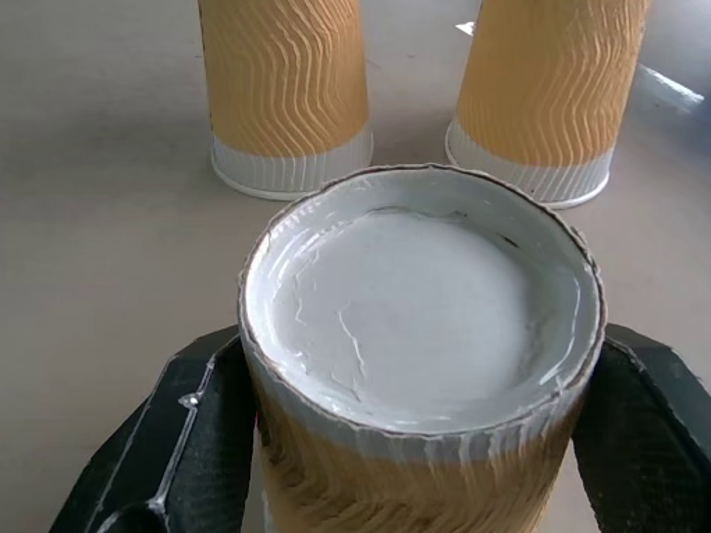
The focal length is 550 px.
How far into the scene is the surface at (x=497, y=48), counting from the camera in cm? Answer: 18.9
Depth estimate for the surface at (x=216, y=355), please. Use cm. Answer: 8.6
Quick one: depth of the surface at (x=337, y=196) in cm? Answer: 9.7
The surface at (x=457, y=466) — depth in cm? Answer: 6.9
